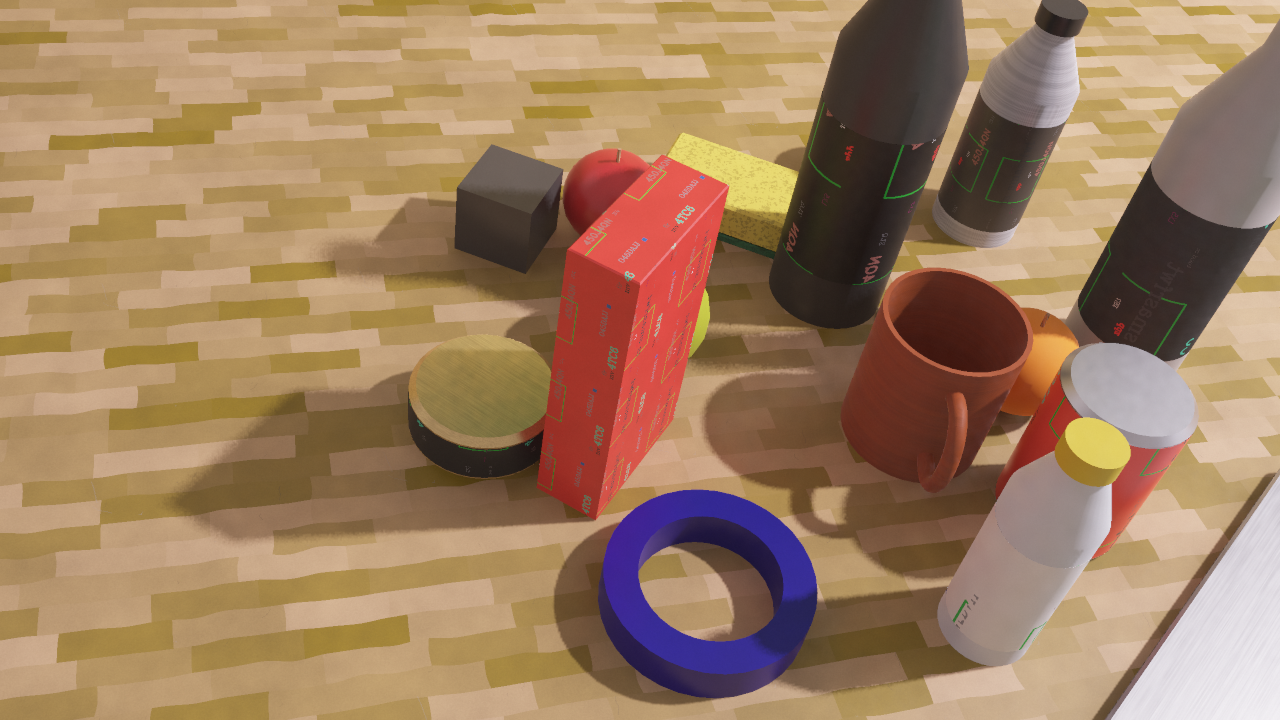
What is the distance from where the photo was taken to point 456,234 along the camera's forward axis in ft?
2.678

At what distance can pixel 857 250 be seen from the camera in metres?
0.773

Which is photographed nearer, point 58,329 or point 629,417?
point 629,417

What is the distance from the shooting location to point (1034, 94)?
0.811 meters

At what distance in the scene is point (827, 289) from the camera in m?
0.799

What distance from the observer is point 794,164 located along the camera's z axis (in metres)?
0.939

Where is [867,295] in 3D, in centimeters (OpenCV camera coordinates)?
(14.6, -4.1, 80.7)

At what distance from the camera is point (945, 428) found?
2.317ft

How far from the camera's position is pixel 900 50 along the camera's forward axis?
2.235ft

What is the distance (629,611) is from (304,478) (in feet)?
0.643

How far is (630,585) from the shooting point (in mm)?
637

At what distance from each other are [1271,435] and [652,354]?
440 mm

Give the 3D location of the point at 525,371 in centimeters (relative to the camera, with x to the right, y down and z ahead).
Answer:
(-6.5, 0.7, 71.2)

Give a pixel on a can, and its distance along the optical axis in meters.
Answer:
(479, 405), 0.690 meters

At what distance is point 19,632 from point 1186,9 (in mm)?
1107

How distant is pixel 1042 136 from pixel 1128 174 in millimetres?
198

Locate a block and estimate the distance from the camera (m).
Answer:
[507, 208], 0.785 m

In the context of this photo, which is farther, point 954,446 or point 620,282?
point 954,446

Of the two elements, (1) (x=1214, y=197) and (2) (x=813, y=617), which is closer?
(2) (x=813, y=617)
